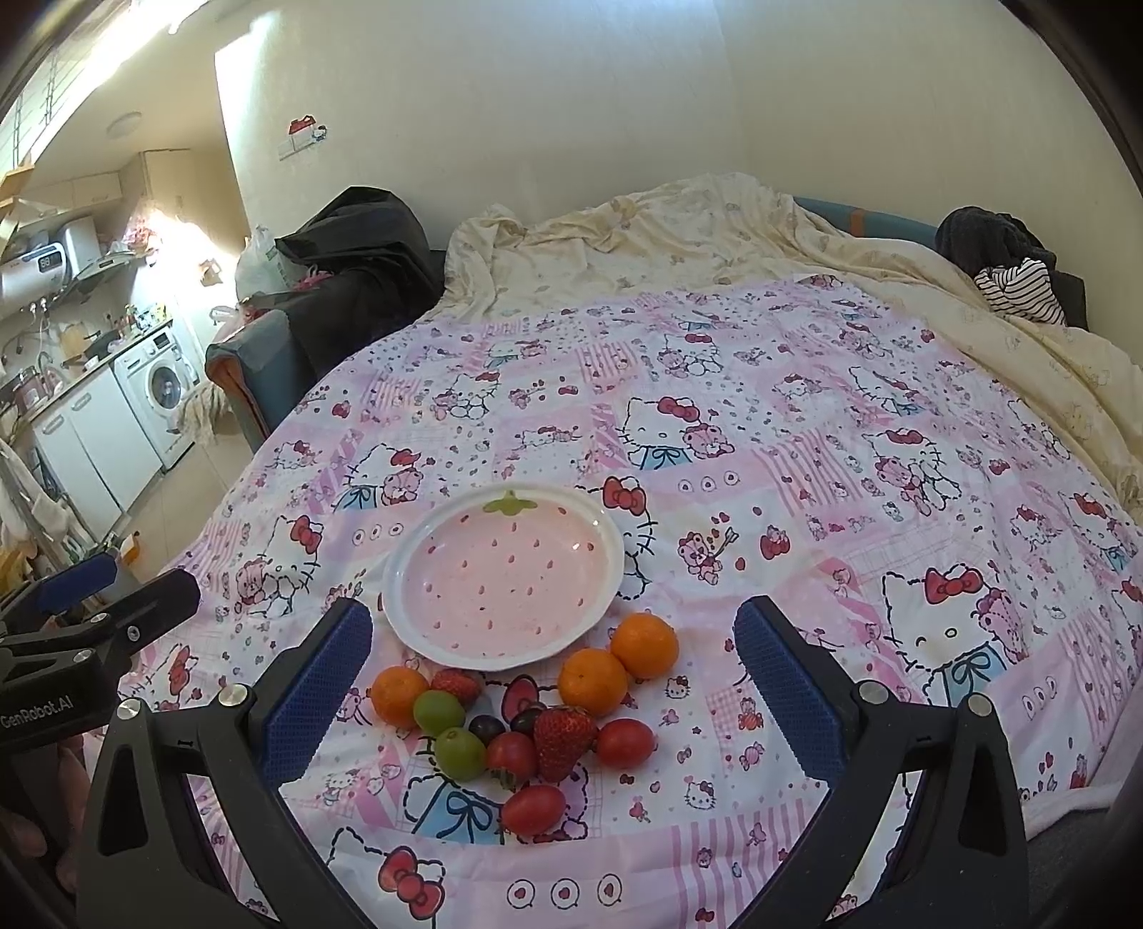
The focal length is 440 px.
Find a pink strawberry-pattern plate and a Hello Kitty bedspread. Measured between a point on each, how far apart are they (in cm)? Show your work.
Pink strawberry-pattern plate: pixel (506, 572), depth: about 36.8 cm
Hello Kitty bedspread: pixel (787, 440), depth: about 39.9 cm
Difference in the image plane: about 30.0 cm
Depth difference = 39.9 - 36.8 = 3.1 cm
Total distance = sqrt(difference in the image plane^2 + depth difference^2) = sqrt(30.0^2 + 3.1^2) = 30.2 cm
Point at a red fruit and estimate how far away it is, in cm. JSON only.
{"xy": [565, 733], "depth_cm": 21.2}
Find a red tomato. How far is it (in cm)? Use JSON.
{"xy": [533, 811], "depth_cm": 18.1}
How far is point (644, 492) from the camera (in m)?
0.385
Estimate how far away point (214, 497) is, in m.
1.608
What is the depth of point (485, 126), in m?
1.199
